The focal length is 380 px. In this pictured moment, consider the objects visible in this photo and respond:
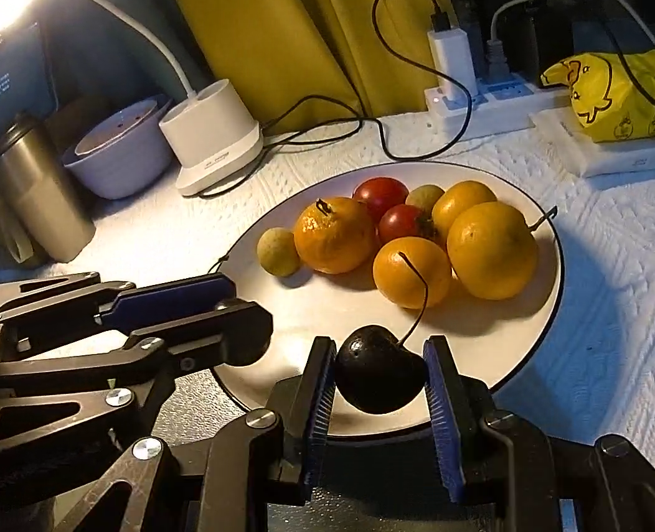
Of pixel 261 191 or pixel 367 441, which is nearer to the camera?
pixel 367 441

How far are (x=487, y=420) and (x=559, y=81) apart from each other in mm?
269

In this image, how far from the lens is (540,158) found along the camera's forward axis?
0.236 meters

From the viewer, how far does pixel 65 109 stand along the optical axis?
1.338ft

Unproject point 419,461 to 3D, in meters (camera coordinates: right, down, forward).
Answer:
(0.034, 0.077, 0.133)

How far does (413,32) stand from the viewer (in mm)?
286

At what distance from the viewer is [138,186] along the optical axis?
409mm

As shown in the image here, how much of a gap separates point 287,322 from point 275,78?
0.278 meters

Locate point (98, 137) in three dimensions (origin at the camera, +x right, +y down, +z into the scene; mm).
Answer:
(-301, -157, 411)

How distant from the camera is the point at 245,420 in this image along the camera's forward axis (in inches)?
3.17

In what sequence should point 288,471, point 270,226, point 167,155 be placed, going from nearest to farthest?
point 288,471
point 270,226
point 167,155

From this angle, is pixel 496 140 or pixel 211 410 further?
pixel 496 140

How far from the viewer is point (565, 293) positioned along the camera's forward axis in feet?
0.525

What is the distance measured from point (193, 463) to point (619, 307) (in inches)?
7.14

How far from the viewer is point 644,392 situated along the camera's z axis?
112 mm

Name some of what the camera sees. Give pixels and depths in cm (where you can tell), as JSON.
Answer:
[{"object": "stemmed cherry", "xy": [376, 378], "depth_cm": 10.8}, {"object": "steel cup", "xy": [38, 197]}, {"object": "bowl", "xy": [118, 154], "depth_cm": 35.9}]

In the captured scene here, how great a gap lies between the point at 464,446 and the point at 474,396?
2.0cm

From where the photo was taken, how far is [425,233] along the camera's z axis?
0.190 m
